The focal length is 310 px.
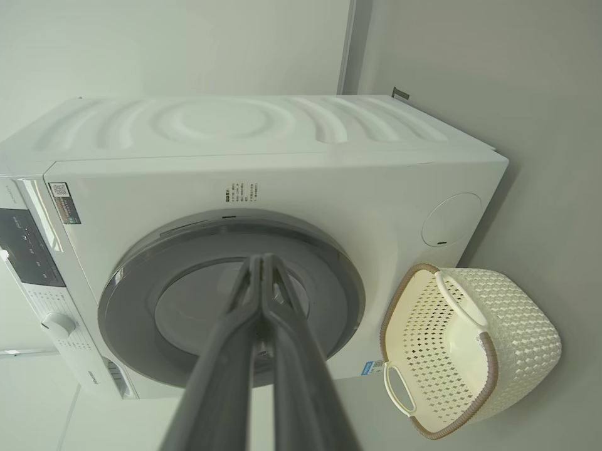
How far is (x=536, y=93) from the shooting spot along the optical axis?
49.6 centimetres

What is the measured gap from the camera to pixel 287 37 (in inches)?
35.41

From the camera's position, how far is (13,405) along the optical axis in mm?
1134

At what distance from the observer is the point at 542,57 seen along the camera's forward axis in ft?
1.585

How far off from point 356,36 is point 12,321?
1.728 meters

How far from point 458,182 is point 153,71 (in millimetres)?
840

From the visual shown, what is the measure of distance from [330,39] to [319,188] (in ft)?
2.289

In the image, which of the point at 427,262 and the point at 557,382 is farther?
the point at 427,262

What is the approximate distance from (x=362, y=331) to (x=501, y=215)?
0.346m

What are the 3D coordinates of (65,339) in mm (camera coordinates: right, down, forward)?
(-431, 211, 525)

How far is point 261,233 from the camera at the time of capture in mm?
432

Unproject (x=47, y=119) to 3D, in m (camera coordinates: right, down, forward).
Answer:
(-0.450, -0.189, 0.502)

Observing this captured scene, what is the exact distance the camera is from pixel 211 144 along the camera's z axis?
17.61 inches

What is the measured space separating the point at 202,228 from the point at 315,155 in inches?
7.59

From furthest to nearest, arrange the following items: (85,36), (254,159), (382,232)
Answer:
1. (85,36)
2. (382,232)
3. (254,159)

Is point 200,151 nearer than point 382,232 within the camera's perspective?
Yes

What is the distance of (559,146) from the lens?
18.27 inches

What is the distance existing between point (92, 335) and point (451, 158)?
67.7 cm

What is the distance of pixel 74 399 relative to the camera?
1178 mm

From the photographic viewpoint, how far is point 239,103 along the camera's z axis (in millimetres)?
633

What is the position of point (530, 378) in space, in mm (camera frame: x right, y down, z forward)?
(306, 205, 444)

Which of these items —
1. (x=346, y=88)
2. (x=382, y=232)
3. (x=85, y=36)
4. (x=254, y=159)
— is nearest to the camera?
(x=254, y=159)

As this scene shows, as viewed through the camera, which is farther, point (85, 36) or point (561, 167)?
point (85, 36)
